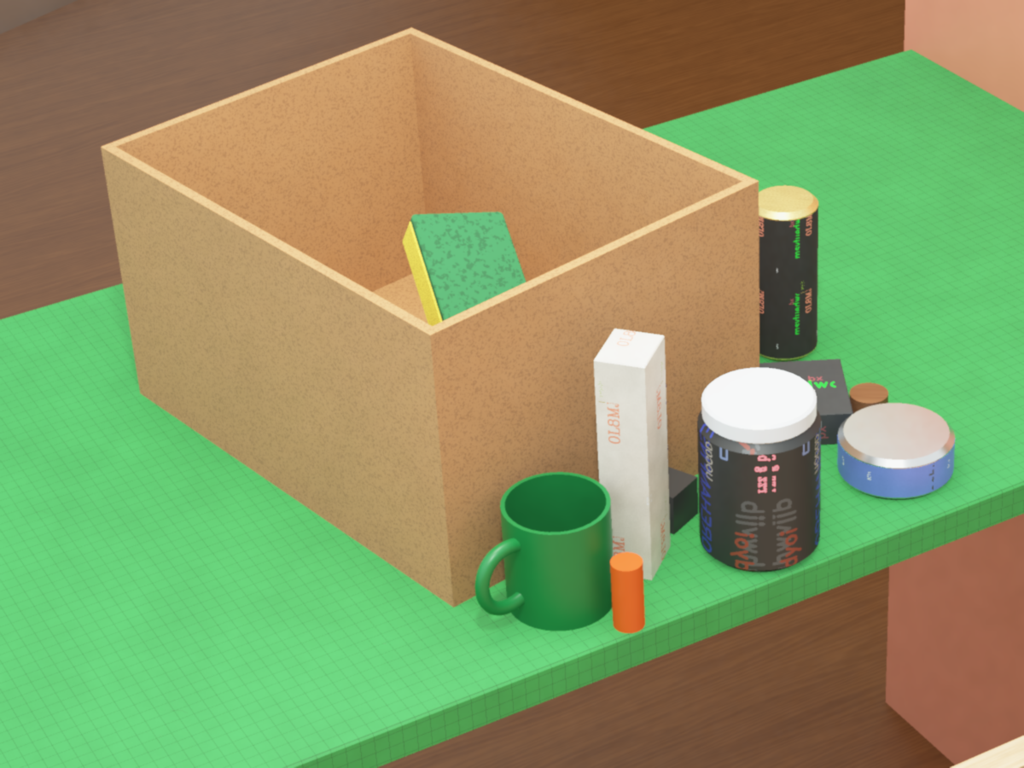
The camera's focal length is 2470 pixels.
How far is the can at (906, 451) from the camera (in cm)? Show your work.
True size ≈ 8.4 cm
Endpoints: (837, 451), (954, 451)
Size in the image = 954 − 837 = 117 px
Distance = focal length × true size ÷ size in the image = 2470 × 8.4 ÷ 117 = 177.3 cm
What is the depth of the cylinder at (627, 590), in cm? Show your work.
True size ≈ 5.6 cm
Endpoints: (626, 552), (629, 632)
Size in the image = √((629 − 626)² + (632 − 552)²) = 80 px
Distance = focal length × true size ÷ size in the image = 2470 × 5.6 ÷ 80 = 172.9 cm
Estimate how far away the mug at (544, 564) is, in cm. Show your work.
True size ≈ 10.8 cm
Endpoints: (542, 629), (547, 472)
Size in the image = √((547 − 542)² + (629 − 472)²) = 157 px
Distance = focal length × true size ÷ size in the image = 2470 × 10.8 ÷ 157 = 169.9 cm
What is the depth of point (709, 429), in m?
1.697
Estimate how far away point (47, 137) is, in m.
4.360
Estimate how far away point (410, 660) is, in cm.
167.2
